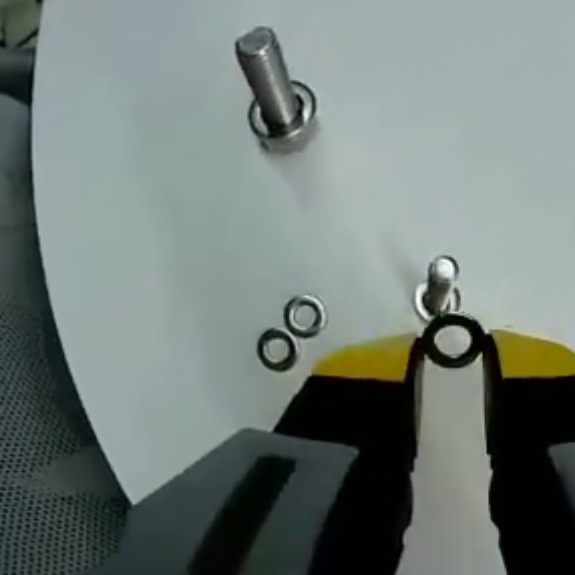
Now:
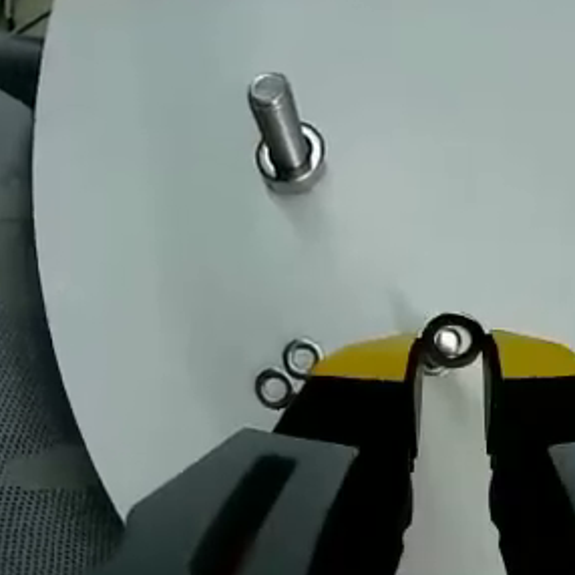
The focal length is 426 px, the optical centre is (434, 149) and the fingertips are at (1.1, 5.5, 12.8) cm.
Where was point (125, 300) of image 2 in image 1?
[125, 279]
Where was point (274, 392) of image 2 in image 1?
[277, 353]
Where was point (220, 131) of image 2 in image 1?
[211, 105]
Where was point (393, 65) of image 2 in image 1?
[380, 23]
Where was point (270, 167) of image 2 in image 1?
[263, 126]
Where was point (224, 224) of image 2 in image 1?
[219, 188]
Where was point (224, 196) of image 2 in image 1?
[216, 160]
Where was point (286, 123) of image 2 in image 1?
[274, 75]
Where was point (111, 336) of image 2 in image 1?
[113, 319]
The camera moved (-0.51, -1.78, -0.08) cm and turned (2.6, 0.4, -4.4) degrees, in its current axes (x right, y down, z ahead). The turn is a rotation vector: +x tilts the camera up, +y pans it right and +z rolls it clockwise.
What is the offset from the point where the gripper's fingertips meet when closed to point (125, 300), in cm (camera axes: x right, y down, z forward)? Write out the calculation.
In image 1: (125, 279)
Lens distortion: too large to triangulate
Depth by eye: about 16.9 cm
Right of the camera: about -16.2 cm
Down from the camera: about 7.9 cm
Offset = (right, down, depth) - fingertips = (-16.2, 7.9, 16.9) - (1.1, 5.5, 12.8) = (-17.3, 2.4, 4.1) cm
Is that point where the fingertips would close? no
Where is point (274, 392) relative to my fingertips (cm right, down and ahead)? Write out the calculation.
In image 1: (277, 353)
Lens distortion: too large to triangulate
Depth by eye: about 15.8 cm
Right of the camera: about -7.2 cm
Down from the camera: about 10.9 cm
Offset = (right, down, depth) - fingertips = (-7.2, 10.9, 15.8) - (1.1, 5.5, 12.8) = (-8.3, 5.4, 3.0) cm
Is that point where the fingertips would close? no
